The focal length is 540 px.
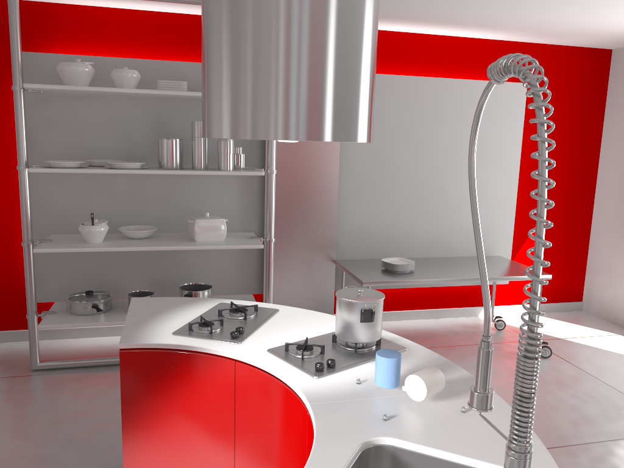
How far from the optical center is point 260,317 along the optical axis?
2.36 meters

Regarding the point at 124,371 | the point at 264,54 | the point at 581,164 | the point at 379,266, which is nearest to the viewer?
the point at 264,54

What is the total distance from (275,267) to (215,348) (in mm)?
2361

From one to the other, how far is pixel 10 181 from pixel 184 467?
300cm

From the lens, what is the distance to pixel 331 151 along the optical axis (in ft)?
14.1

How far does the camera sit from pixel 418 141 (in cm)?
455

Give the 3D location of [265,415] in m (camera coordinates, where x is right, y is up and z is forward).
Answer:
(-0.16, -0.64, 1.90)

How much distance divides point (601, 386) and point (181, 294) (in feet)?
10.0

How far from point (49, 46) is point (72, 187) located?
108 centimetres

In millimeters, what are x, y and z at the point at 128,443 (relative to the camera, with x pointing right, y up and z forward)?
(-714, -818, 2106)

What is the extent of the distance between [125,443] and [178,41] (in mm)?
3177

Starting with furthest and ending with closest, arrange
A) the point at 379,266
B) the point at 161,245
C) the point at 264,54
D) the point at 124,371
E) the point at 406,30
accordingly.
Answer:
the point at 406,30 → the point at 379,266 → the point at 161,245 → the point at 124,371 → the point at 264,54

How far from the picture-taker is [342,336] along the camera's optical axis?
2.02 m

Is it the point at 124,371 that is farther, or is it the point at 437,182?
the point at 437,182

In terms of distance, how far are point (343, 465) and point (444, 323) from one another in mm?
3937

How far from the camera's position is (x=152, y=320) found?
2301mm

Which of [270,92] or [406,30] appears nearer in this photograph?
[270,92]

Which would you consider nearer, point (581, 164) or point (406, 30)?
point (406, 30)

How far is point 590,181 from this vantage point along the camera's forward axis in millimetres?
5381

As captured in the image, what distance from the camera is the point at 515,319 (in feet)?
17.2

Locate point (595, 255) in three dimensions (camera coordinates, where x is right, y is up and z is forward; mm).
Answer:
(2847, -217, 5423)

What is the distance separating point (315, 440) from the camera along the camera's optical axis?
142 cm

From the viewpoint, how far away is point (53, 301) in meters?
4.06
